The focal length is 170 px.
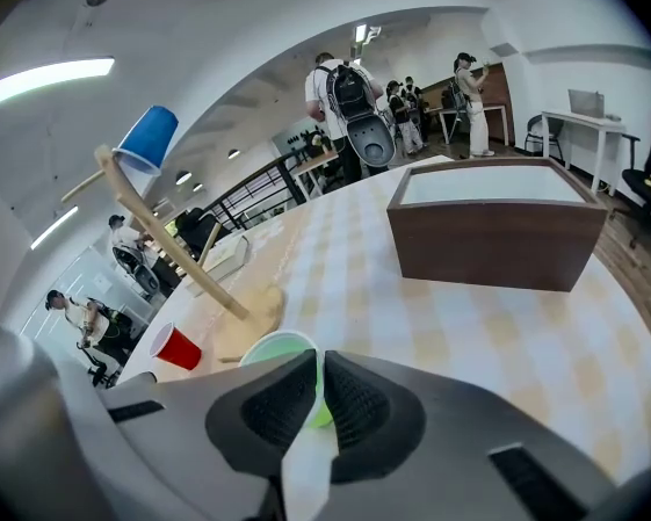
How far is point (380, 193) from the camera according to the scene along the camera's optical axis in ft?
1.471

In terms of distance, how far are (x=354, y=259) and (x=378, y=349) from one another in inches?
6.17

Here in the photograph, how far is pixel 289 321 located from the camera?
0.814 ft

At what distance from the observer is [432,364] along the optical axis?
13.4cm

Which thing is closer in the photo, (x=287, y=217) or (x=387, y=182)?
(x=387, y=182)

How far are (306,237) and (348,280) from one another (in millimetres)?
212

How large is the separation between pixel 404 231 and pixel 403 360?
0.129 m

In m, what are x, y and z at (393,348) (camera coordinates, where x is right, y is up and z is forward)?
(0.070, -0.089, 0.162)

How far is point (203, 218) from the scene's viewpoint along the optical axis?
6.775 feet

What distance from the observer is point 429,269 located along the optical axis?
191mm

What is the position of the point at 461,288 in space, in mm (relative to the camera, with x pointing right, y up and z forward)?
(156, -31, 173)

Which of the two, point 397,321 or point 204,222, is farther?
point 204,222

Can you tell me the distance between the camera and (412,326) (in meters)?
0.170

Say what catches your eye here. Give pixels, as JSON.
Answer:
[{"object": "dark box", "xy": [490, 243]}]

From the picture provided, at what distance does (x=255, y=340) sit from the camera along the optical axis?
230 mm

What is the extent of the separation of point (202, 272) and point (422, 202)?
0.292 metres

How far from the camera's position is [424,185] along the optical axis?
20.6 cm

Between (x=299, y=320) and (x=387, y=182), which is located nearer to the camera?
(x=299, y=320)
